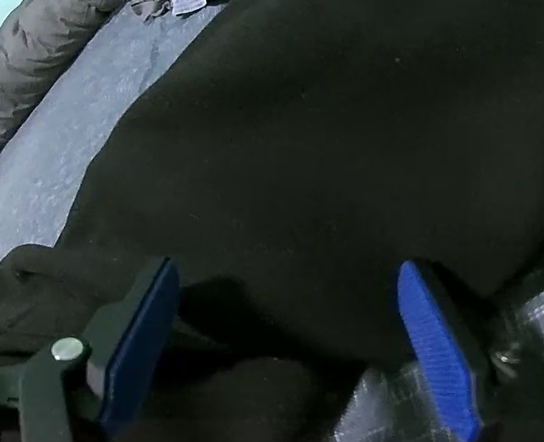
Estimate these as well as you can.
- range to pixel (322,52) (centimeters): 12
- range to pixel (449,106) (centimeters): 11
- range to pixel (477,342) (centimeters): 8
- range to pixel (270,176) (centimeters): 14
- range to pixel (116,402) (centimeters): 7
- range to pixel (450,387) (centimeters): 8
